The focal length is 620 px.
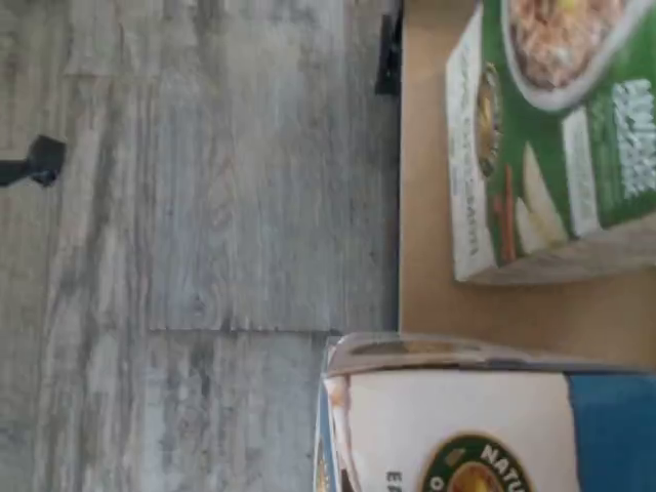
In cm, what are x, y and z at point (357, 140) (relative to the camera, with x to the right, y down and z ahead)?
(1.5, -8.3, 44.1)

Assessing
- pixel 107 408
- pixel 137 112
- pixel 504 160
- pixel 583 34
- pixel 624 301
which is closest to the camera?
pixel 583 34

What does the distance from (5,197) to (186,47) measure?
0.163m

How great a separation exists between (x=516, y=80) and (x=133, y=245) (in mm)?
286

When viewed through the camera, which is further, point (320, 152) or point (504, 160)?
point (320, 152)

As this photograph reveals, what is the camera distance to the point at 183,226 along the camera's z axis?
0.428 meters

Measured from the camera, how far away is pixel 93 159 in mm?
434

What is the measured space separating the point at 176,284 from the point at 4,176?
0.142 meters

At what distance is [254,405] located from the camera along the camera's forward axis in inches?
16.18

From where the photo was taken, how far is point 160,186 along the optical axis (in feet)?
1.416

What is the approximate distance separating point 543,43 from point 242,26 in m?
0.293

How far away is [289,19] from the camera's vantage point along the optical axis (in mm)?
453

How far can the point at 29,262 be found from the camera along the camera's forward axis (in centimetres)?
42.2

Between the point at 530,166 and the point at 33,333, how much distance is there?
34.2 centimetres

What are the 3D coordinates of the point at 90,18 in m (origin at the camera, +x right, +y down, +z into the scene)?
(-0.178, -0.172, 0.449)

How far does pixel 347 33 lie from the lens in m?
0.453

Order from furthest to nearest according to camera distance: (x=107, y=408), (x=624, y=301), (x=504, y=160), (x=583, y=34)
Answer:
(x=107, y=408) > (x=624, y=301) > (x=504, y=160) > (x=583, y=34)

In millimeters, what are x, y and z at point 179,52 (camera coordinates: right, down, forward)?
(-113, -147, 447)

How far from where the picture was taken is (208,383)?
1.351 ft

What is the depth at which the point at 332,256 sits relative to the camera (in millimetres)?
428

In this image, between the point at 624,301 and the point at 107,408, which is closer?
the point at 624,301

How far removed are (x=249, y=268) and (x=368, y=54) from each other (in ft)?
0.582
